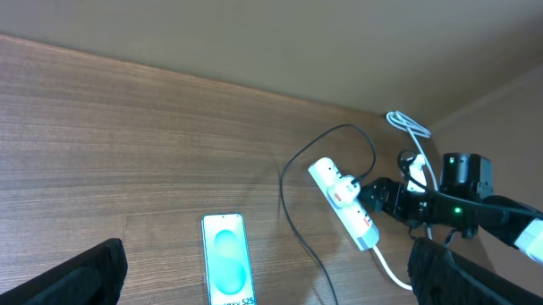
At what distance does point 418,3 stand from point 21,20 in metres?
0.651

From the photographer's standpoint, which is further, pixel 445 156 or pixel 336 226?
pixel 336 226

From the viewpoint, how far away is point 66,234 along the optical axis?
359 millimetres

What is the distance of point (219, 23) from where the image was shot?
492 mm

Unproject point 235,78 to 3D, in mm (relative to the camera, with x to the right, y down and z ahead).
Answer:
(-78, -160, 625)

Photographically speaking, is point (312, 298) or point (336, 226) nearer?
point (312, 298)

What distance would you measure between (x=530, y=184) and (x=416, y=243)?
927mm

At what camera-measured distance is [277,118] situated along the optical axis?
65.2 centimetres

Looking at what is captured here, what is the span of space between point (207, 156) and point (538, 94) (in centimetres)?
86.4

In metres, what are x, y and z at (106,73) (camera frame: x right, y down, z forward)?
(-0.281, -0.134, 0.487)

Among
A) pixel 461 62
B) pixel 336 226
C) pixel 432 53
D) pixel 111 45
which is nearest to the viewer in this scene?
pixel 111 45

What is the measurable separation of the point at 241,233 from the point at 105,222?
0.199m

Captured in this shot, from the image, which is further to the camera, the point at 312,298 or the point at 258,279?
the point at 312,298

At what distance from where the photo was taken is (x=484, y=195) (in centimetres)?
46.7

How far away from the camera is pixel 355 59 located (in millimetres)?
636

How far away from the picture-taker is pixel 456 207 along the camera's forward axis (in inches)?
18.62

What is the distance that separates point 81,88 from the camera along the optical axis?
45.3 cm

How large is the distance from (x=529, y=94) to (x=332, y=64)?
571 millimetres

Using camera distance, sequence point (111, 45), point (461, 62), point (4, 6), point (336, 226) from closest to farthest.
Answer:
1. point (4, 6)
2. point (111, 45)
3. point (336, 226)
4. point (461, 62)

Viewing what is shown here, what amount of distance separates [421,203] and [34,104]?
64.4 centimetres

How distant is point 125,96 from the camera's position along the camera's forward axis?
0.487 m

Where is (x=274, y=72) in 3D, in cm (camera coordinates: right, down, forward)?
(0.6, -17.4, 63.2)

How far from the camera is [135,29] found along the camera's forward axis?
0.470m
